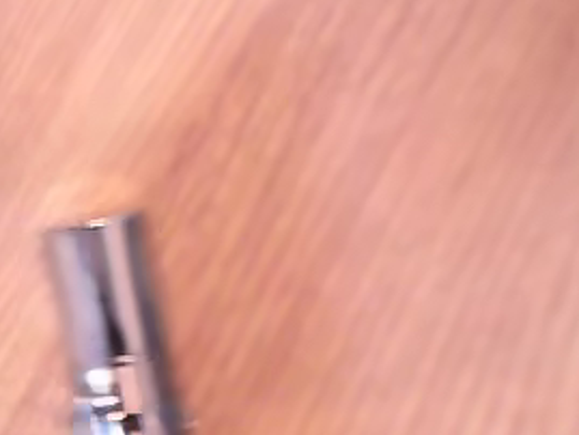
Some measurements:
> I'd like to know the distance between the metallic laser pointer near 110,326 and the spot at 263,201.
33 millimetres
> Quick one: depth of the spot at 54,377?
155 millimetres
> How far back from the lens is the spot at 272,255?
166 millimetres
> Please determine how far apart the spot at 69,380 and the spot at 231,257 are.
34 millimetres
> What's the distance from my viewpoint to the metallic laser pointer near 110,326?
156 millimetres
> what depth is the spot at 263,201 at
165 millimetres
